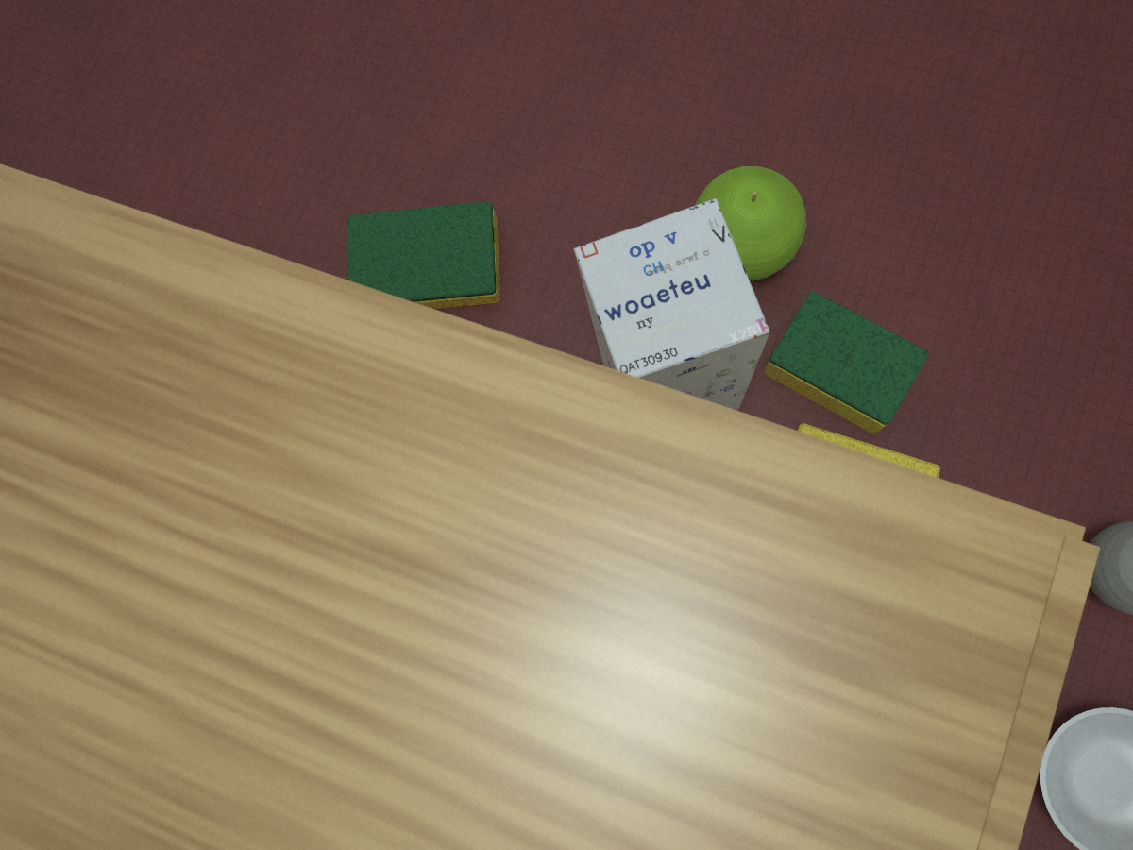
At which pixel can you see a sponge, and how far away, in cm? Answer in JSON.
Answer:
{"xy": [428, 254], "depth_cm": 61.3}

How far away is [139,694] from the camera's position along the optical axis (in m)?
0.216

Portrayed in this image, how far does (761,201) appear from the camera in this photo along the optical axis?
1.785 feet

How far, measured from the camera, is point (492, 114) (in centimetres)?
65.8

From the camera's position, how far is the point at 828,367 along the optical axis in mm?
551

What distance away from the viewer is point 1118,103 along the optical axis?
60.4cm

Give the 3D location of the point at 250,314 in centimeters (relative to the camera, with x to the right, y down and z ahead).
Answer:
(-8.8, -3.1, 23.4)

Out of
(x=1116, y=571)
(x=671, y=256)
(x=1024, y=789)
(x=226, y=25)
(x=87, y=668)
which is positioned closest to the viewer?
(x=1024, y=789)

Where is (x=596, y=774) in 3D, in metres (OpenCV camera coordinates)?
(0.007, 0.083, 0.200)

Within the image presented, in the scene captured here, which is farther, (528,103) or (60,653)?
(528,103)

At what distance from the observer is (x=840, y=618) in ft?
0.659

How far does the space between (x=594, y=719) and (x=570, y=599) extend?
29 millimetres

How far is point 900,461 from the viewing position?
54.6 centimetres

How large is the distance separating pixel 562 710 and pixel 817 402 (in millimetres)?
425

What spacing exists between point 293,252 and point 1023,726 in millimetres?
595

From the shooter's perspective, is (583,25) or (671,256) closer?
(671,256)

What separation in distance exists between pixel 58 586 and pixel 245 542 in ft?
0.173

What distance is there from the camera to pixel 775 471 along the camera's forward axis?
8.24 inches
